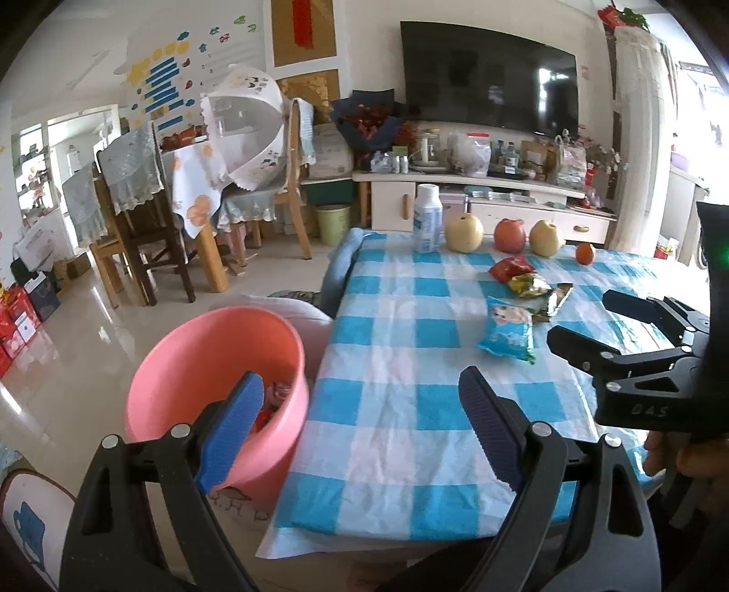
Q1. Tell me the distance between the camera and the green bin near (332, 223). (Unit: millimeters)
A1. About 1623 mm from the camera.

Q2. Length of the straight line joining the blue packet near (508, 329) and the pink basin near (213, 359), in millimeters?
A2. Roughly 380 mm.

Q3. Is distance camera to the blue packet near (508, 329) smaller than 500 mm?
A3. yes

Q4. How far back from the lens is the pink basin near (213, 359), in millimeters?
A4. It's roughly 333 mm from the lens.

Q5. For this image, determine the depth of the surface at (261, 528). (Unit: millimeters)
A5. Roughly 256 mm from the viewpoint.

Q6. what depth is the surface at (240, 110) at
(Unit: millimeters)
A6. Looks like 1132 mm.

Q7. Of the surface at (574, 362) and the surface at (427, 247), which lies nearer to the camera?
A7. The surface at (574, 362) is closer.

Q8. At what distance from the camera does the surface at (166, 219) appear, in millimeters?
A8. Approximately 1040 mm.

